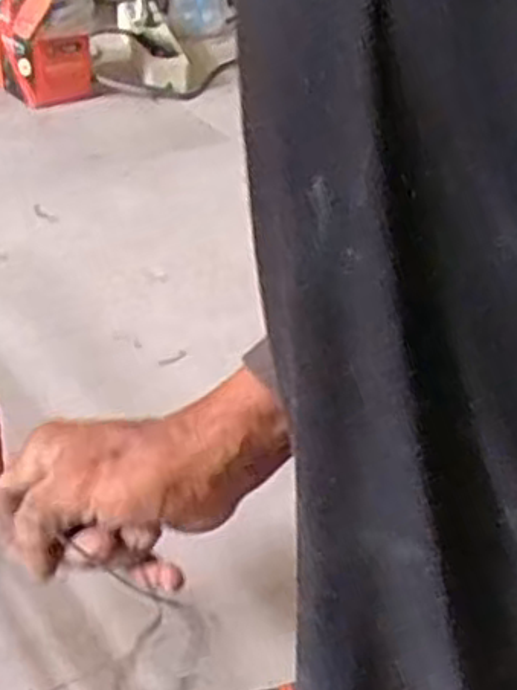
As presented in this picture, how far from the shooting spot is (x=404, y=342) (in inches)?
7.12

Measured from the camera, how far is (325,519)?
0.698 ft

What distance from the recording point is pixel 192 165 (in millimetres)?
1071

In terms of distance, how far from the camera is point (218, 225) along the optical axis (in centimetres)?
96.6

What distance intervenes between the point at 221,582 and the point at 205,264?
0.41m

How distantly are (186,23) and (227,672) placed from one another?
117.7 centimetres

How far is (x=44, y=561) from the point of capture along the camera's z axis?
45.8cm

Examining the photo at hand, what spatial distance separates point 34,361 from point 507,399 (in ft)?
2.00

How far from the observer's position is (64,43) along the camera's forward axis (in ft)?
3.79

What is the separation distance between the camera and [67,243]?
0.94 metres

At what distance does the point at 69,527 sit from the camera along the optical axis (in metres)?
0.46

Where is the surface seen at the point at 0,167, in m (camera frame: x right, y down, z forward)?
(-0.279, -0.190, 1.064)

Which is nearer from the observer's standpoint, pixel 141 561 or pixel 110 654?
pixel 141 561

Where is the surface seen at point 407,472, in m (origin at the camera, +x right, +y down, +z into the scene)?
(0.030, 0.026, 0.200)

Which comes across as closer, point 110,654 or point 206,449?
point 206,449

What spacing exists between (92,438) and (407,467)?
277 mm

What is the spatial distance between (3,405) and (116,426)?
0.26 metres

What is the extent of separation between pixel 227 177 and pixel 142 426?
2.026 feet

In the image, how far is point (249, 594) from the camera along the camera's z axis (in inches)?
22.62

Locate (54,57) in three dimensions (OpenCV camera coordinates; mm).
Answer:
(-237, -331, 1152)
